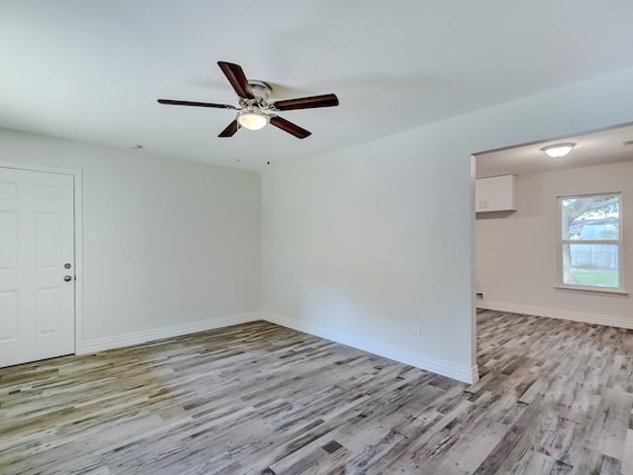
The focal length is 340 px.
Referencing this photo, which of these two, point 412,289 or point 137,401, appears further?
point 412,289

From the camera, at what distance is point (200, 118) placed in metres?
2.98

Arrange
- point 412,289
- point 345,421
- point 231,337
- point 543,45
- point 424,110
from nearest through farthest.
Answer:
point 543,45
point 345,421
point 424,110
point 412,289
point 231,337

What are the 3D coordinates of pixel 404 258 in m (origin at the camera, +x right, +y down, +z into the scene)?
(0.91, 0.22, 3.51)

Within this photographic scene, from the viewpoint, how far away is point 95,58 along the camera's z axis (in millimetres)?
2009

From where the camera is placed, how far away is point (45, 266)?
348cm

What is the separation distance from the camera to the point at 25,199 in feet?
11.0

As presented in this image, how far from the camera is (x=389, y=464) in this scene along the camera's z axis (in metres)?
1.94

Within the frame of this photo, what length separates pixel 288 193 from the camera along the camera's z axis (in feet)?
16.1

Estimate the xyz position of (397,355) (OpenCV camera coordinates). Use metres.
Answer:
(0.84, 1.23, 3.54)

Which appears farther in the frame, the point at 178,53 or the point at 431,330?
the point at 431,330

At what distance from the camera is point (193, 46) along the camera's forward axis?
190cm

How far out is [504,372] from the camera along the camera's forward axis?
3296 mm

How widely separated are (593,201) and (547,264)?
113cm

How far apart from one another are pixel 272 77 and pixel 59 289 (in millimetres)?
3272

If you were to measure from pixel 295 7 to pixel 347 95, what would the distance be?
103 centimetres

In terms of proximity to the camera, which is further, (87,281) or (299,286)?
(299,286)

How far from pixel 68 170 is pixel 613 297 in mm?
7408

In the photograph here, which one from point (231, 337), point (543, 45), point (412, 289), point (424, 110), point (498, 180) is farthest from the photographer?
point (498, 180)

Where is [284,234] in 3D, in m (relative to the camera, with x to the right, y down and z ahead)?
(-0.49, -0.05, 4.99)

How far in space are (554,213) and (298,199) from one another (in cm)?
417

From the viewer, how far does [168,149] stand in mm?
3971

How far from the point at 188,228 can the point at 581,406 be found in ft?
14.7
